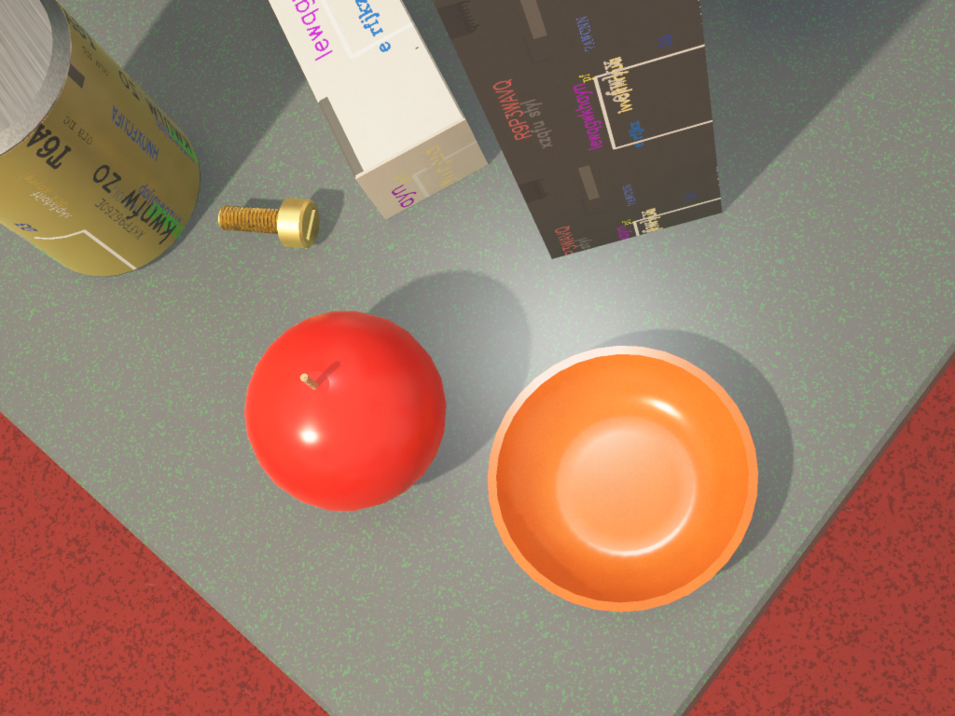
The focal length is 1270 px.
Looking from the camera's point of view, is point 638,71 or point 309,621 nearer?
point 638,71

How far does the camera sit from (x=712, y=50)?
19.11 inches

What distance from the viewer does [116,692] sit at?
111.8cm

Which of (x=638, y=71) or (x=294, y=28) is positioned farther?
(x=294, y=28)

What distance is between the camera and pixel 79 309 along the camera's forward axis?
1.689 feet

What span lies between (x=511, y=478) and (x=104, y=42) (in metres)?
0.274

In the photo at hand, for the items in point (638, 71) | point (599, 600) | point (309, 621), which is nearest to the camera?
point (638, 71)

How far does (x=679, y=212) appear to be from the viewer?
1.498ft

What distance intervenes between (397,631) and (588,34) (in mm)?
221

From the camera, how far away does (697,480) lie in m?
0.435

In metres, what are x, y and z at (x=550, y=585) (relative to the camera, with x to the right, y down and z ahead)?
(0.024, 0.076, 0.421)

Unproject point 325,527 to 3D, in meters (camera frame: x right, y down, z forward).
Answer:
(-0.056, 0.062, 0.464)

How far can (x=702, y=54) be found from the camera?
0.359m

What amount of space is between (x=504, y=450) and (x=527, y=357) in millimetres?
42

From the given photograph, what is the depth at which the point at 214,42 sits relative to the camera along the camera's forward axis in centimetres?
53.8

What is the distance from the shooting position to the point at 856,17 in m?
0.476

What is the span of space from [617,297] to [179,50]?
0.223m
